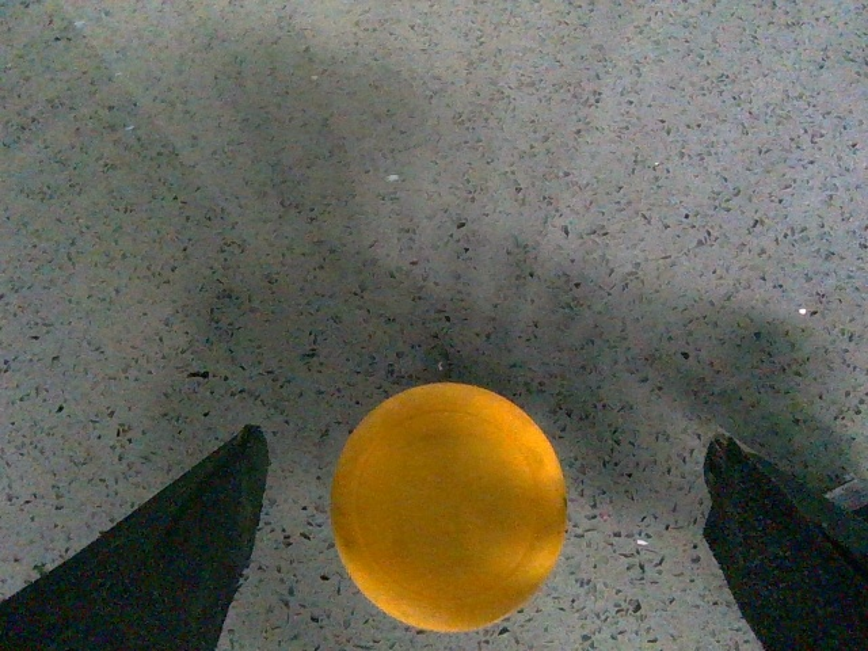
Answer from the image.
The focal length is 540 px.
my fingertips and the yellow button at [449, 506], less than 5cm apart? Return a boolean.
true

